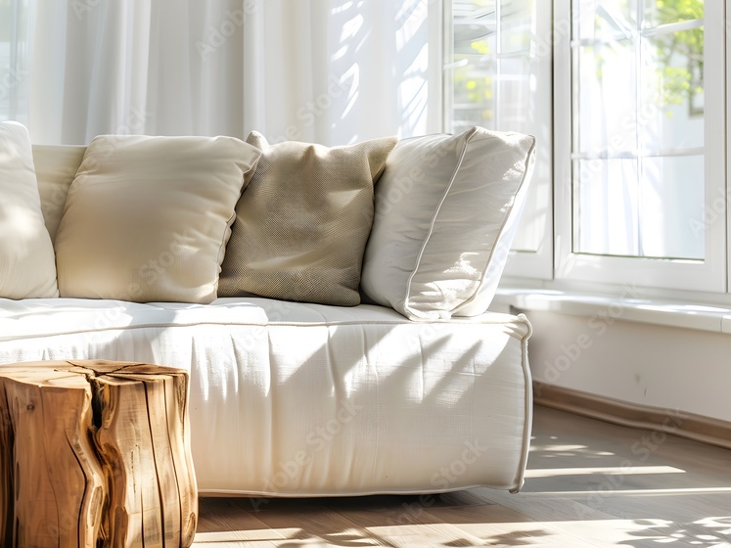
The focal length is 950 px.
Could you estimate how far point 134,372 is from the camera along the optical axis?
5.60ft

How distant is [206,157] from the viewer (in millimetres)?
2541

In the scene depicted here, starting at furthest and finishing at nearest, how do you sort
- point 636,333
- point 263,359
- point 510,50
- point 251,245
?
point 510,50, point 636,333, point 251,245, point 263,359

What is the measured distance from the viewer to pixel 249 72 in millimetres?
3629

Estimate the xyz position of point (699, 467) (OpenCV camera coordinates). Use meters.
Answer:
(0.88, 0.51, 2.52)

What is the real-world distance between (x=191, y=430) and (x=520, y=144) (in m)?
1.00

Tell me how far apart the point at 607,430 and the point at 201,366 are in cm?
152

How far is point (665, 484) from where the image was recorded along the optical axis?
7.65 feet

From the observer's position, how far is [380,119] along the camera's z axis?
12.5 ft

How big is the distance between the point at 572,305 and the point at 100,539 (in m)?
1.95

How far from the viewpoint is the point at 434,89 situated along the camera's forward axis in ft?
12.9

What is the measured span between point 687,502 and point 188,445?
3.79 feet

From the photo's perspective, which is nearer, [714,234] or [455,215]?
[455,215]

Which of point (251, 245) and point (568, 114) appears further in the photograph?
point (568, 114)

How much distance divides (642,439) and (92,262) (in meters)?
1.66

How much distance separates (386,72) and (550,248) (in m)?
0.97

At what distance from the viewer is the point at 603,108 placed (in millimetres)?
3307

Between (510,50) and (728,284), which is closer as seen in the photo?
(728,284)

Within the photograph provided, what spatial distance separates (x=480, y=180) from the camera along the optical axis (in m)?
2.22

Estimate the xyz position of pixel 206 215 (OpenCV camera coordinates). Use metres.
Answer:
(-0.41, -0.15, 2.45)

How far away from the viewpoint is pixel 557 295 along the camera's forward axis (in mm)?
3348

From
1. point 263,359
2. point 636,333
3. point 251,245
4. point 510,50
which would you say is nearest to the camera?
point 263,359

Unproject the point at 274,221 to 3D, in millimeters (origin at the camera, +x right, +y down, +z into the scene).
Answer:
(-241, -138, 2516)
